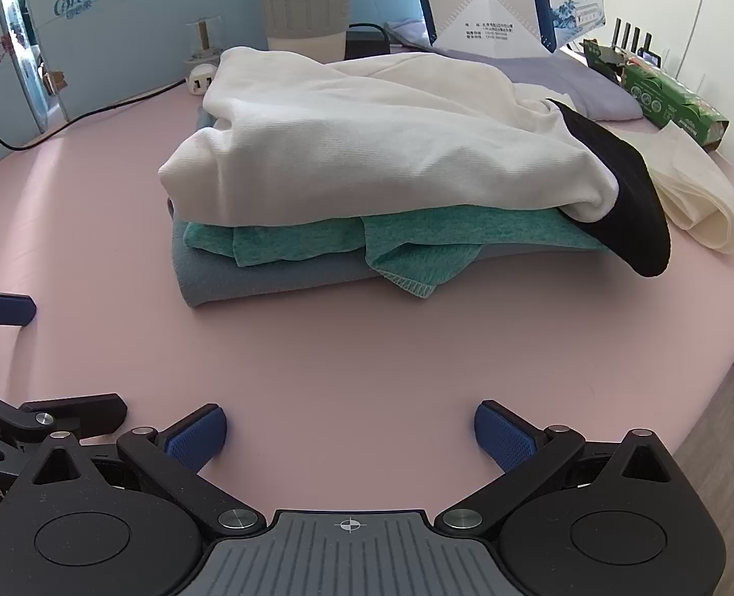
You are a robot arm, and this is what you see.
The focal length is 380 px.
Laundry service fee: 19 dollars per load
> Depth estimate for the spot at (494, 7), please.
28.8 centimetres.
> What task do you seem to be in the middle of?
Folding and stacking clothes
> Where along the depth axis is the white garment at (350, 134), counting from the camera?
12.2 centimetres.
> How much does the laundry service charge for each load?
The laundry service charges 19 dollars per load.
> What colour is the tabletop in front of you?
Pale pink
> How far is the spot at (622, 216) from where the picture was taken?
14.4 centimetres.
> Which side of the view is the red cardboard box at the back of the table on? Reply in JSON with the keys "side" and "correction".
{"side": "right", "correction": "The cardboard box is green, not red."}
